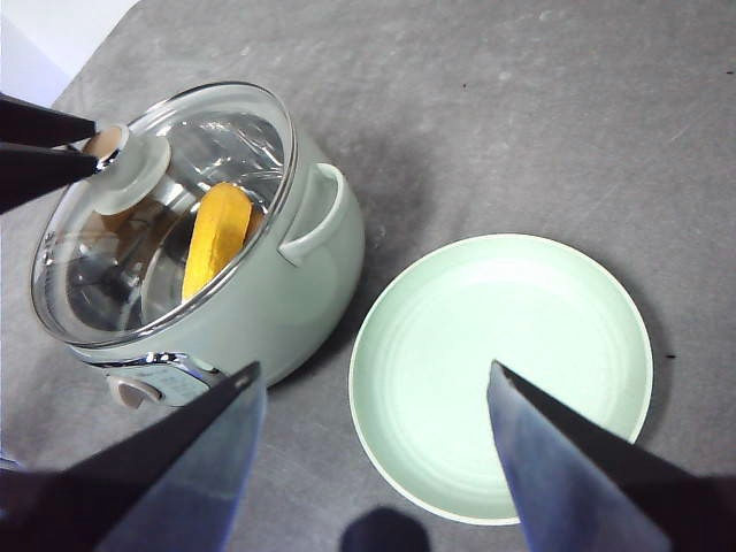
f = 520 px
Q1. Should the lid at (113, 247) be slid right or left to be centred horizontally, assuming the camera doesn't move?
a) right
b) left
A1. a

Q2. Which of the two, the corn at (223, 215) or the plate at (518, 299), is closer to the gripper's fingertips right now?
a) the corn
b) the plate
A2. b

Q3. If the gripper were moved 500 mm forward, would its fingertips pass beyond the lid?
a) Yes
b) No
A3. a

